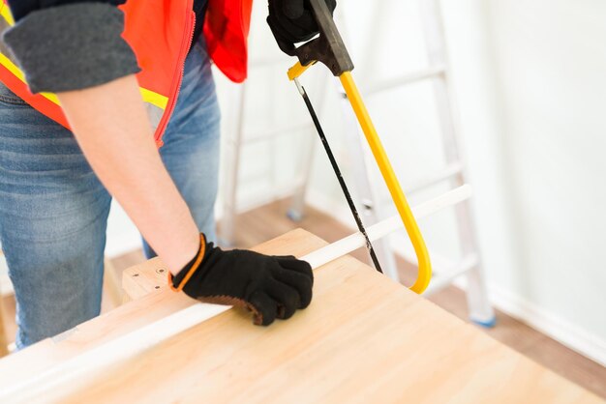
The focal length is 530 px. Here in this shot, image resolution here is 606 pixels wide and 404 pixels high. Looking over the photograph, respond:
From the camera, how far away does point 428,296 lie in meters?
1.64

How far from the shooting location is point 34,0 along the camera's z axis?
0.50 meters

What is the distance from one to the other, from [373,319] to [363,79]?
1.29 metres

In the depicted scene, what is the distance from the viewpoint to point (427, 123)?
1707mm

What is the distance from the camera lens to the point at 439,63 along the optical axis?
1438 millimetres

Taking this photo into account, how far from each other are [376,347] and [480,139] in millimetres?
1084

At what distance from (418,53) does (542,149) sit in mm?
470

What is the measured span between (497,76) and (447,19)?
0.70 feet

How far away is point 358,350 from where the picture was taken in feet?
2.12

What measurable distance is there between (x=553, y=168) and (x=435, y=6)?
54cm

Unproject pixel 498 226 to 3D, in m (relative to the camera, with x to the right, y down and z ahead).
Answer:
(0.60, 0.08, 1.64)

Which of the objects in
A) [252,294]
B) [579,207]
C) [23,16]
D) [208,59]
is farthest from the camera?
[579,207]

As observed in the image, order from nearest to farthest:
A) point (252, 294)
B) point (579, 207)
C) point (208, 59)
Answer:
1. point (252, 294)
2. point (208, 59)
3. point (579, 207)

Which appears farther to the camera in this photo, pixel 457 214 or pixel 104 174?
pixel 457 214

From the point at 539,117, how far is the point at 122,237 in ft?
4.86

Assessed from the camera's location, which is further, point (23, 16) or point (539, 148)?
point (539, 148)

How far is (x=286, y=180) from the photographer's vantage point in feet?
7.75

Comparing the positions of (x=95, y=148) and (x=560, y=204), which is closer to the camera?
(x=95, y=148)

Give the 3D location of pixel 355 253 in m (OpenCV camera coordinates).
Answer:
(0.19, 0.19, 1.96)

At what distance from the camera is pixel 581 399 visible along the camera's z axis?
23.2 inches

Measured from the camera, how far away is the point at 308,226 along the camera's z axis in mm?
2168

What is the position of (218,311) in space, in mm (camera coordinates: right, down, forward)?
(-110, 142, 692)

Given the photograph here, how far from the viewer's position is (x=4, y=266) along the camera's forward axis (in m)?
1.79
